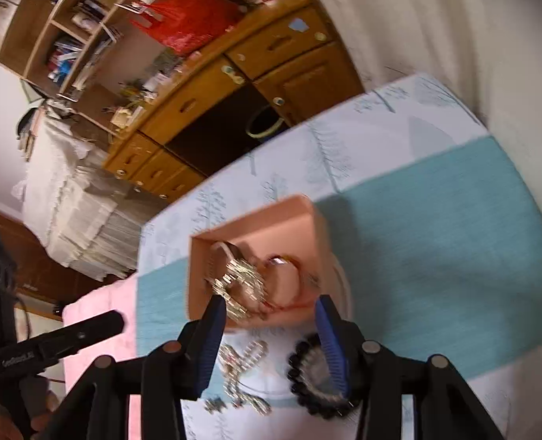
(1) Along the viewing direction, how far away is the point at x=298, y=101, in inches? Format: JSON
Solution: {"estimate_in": 33.4}
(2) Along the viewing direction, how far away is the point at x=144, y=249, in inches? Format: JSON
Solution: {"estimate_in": 19.2}
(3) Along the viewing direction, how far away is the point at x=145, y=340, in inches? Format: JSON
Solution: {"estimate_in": 14.7}
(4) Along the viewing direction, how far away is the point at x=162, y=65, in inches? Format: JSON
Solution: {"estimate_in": 42.0}
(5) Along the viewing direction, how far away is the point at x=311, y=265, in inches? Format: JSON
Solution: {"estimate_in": 10.0}
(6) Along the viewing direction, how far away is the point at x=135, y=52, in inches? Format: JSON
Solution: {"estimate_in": 37.4}
